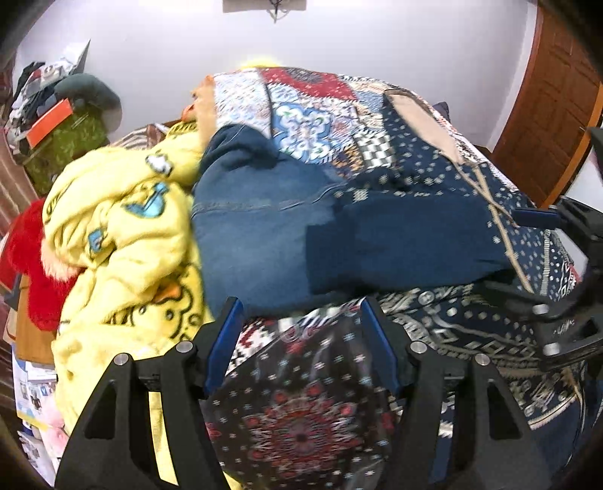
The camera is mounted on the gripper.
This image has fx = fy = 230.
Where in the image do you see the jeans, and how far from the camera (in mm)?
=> <263, 225>, 273 millimeters
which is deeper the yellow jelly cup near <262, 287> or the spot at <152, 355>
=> No yellow jelly cup in view.
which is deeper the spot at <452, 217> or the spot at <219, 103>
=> spot at <219, 103>
